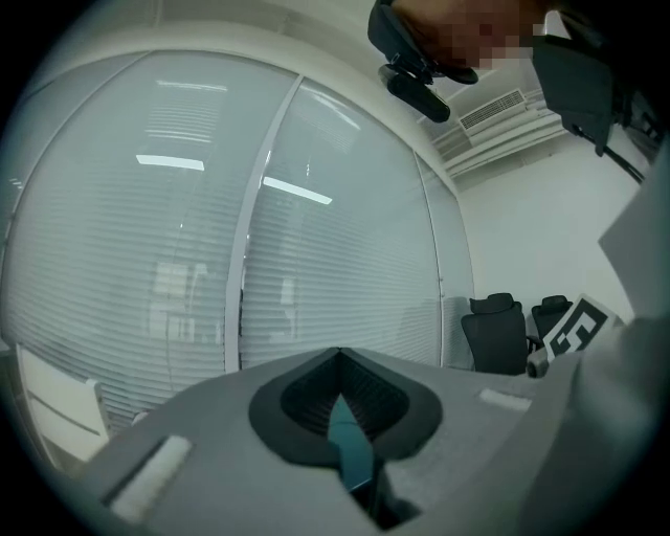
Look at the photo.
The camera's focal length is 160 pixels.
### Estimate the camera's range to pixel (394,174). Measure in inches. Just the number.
31.5

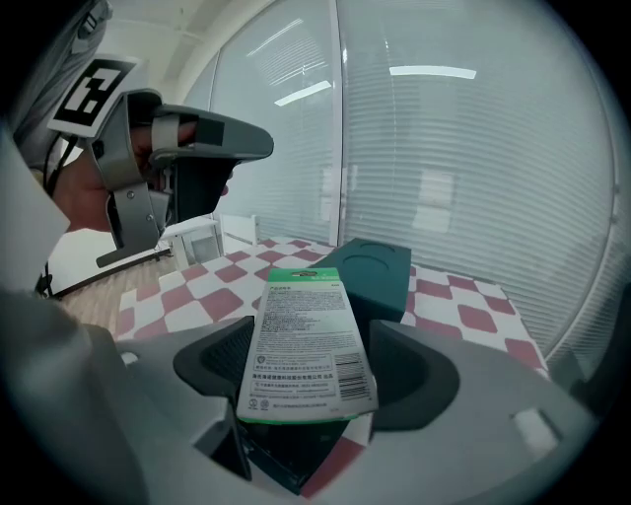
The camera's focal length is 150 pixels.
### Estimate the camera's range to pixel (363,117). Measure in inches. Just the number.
13.6

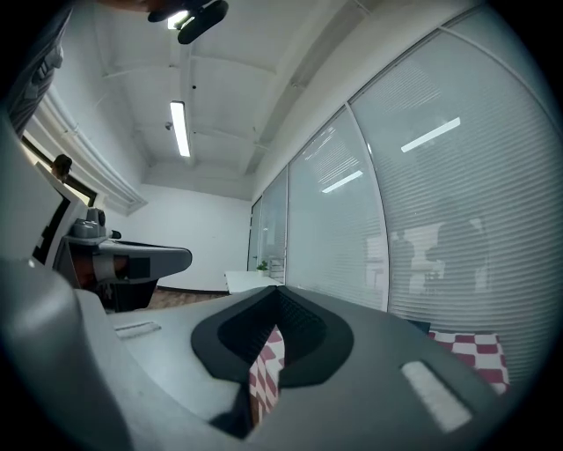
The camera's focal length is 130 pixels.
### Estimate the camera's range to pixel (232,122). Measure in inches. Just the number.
76.0

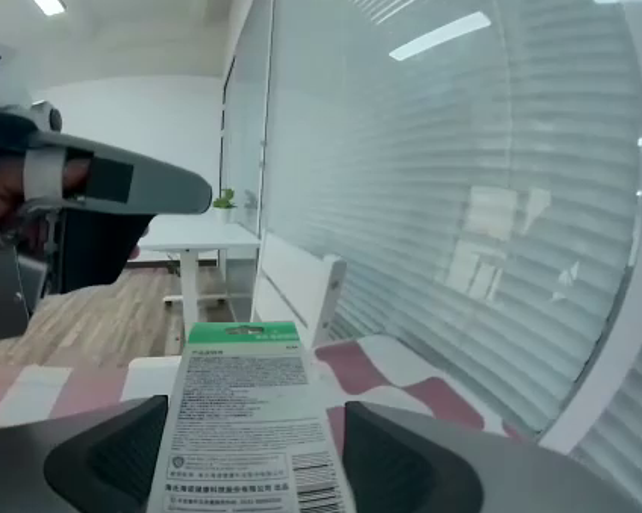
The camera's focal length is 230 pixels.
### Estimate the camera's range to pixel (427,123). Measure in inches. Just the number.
12.0

